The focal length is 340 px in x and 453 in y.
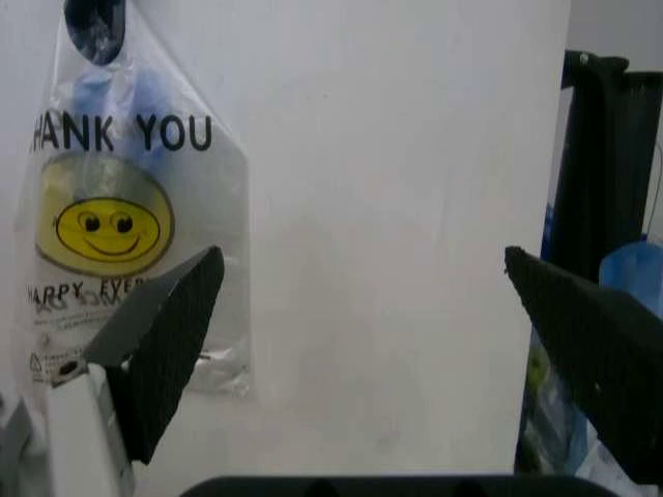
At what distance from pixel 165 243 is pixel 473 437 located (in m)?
0.435

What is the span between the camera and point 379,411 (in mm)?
441

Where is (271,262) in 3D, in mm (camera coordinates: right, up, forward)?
(-70, -11, 416)

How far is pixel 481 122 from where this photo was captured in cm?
38.3

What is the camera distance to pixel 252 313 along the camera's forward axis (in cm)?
42.5

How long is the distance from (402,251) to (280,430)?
24.1 centimetres

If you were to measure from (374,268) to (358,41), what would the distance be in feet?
0.645

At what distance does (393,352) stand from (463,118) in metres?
0.227

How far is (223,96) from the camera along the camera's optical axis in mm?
390

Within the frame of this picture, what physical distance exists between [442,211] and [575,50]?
194 millimetres

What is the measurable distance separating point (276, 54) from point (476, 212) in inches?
10.66

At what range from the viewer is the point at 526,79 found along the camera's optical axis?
0.374 m

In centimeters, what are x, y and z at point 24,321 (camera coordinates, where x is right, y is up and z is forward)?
(-37.1, -6.5, 40.7)

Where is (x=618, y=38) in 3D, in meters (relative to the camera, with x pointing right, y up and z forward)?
(0.331, 0.181, 0.379)

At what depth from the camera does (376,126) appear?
0.388 metres

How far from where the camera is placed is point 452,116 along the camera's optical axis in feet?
1.258

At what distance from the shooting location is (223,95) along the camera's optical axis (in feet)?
1.280

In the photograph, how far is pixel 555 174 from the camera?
0.389 meters
